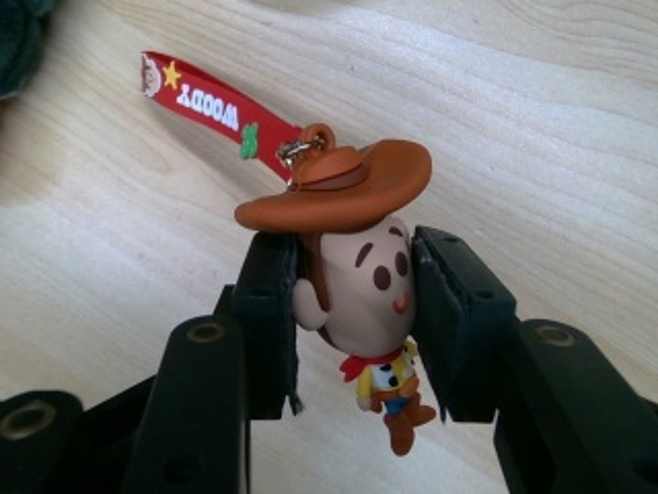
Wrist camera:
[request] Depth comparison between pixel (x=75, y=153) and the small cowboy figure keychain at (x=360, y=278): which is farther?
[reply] pixel (x=75, y=153)
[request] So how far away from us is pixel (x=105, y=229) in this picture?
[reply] 0.202 m
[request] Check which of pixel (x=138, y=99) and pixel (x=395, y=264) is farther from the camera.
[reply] pixel (x=138, y=99)
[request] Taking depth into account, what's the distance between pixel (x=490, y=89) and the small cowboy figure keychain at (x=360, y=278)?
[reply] 0.146 m
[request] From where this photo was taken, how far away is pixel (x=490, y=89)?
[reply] 0.193 m
